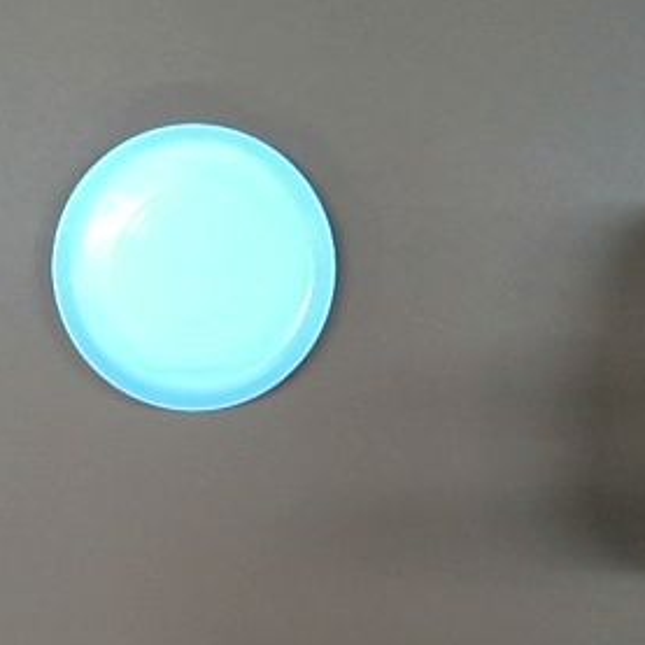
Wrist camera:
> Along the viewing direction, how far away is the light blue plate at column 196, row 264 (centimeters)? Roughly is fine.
About 60 centimeters.
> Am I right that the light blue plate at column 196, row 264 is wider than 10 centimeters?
Yes.
